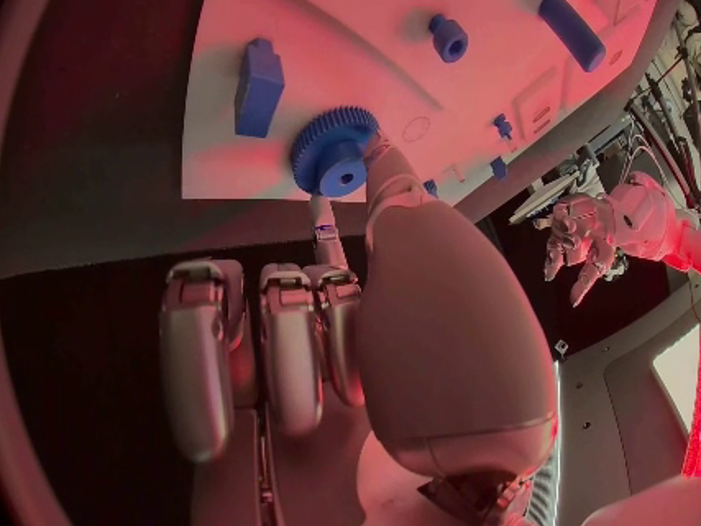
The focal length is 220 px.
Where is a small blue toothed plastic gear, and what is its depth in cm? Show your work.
Position in the image: (332, 152)
Endpoints: (294, 140), (363, 157)
Span in the image = sqrt((363 - 294)^2 + (157 - 140)^2) = 71 px
Actual span ≈ 4.0 cm
Distance from the camera = focal length * actual span / span in the image = 220 * 4.0 / 71 = 12.4 cm
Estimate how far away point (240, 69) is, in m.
0.071
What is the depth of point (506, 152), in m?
0.272
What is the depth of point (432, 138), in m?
0.178
